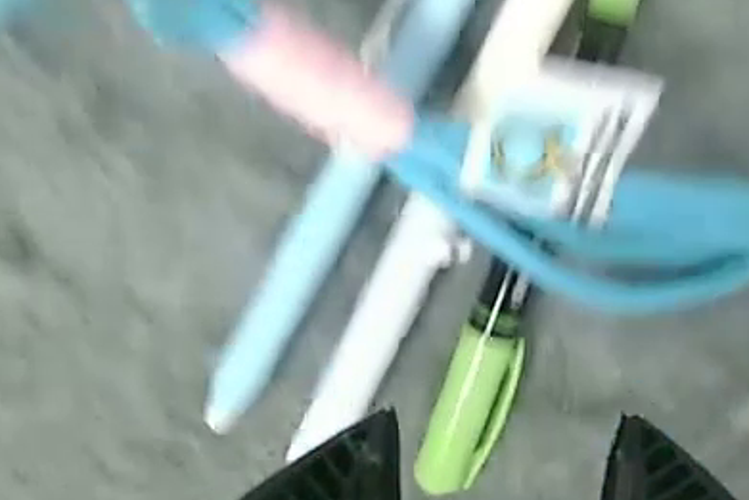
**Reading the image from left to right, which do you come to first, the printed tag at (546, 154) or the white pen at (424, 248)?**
the white pen

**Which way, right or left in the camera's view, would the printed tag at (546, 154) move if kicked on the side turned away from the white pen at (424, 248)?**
left

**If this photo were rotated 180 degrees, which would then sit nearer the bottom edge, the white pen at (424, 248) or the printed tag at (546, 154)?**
the printed tag

